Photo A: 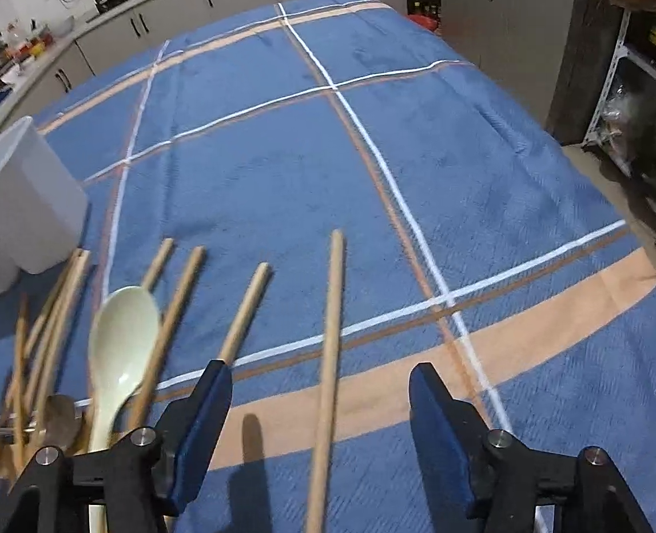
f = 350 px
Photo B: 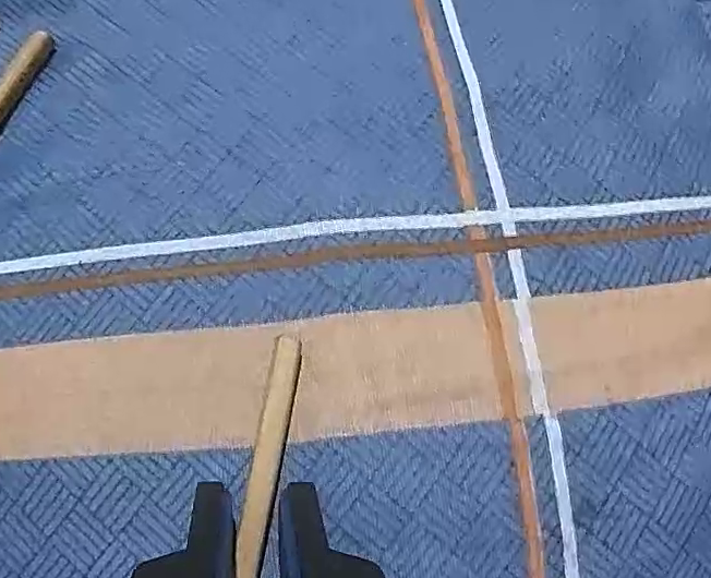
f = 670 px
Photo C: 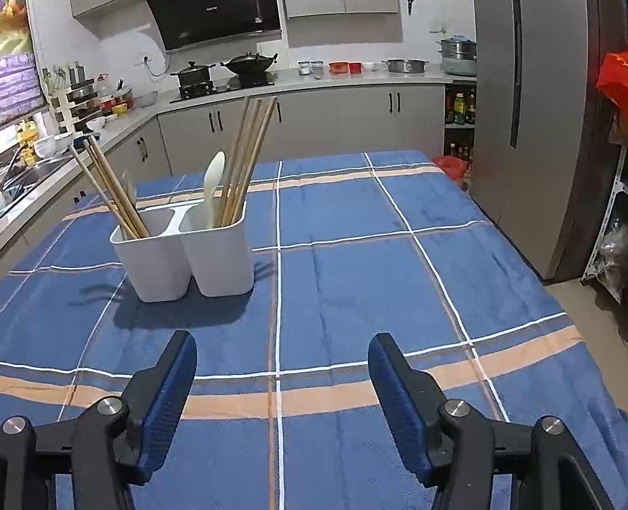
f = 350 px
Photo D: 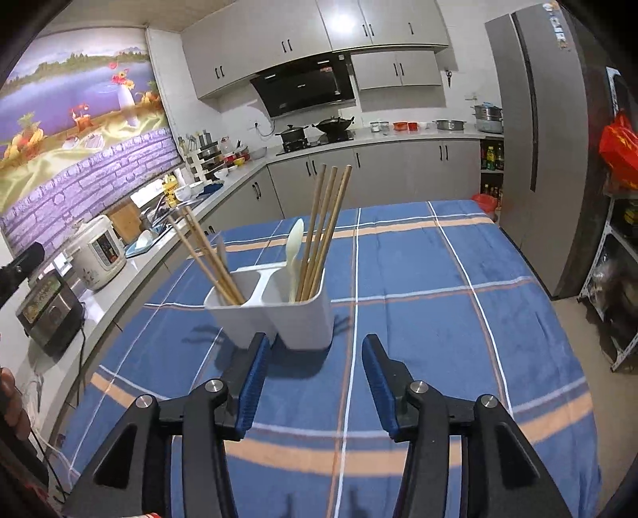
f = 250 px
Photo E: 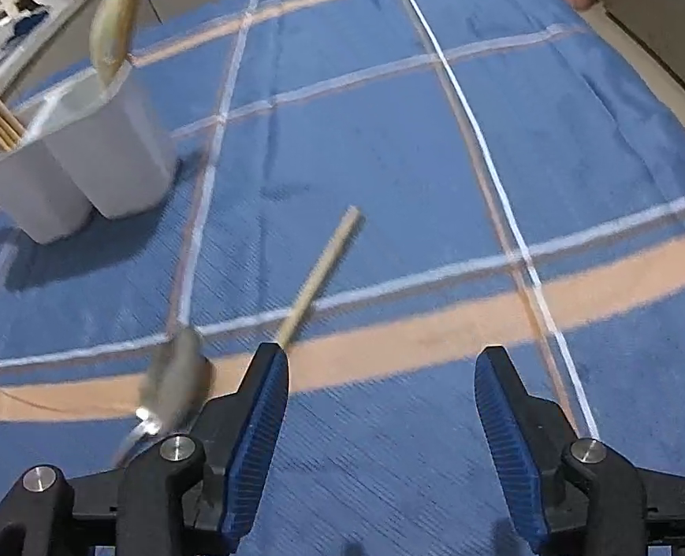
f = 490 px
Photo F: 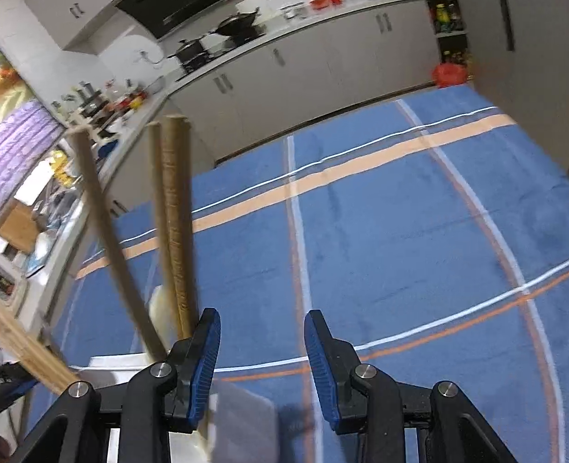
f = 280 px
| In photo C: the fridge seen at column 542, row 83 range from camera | 1.146 m |
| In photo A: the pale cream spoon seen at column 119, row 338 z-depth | 0.154 m |
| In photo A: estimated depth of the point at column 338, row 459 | 0.124 m |
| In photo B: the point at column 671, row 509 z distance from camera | 0.129 m |
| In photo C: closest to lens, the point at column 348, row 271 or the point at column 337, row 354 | The point at column 337, row 354 |
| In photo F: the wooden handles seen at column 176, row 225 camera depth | 0.085 m |
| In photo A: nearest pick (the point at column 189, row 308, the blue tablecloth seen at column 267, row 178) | The point at column 189, row 308 |
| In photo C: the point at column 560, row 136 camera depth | 1.134 m |
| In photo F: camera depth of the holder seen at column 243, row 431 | 0.127 m |
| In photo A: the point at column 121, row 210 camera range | 0.222 m |
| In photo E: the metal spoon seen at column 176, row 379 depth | 0.223 m |
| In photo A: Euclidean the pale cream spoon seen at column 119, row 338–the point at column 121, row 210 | 0.112 m |
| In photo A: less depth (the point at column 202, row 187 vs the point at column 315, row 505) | The point at column 315, row 505 |
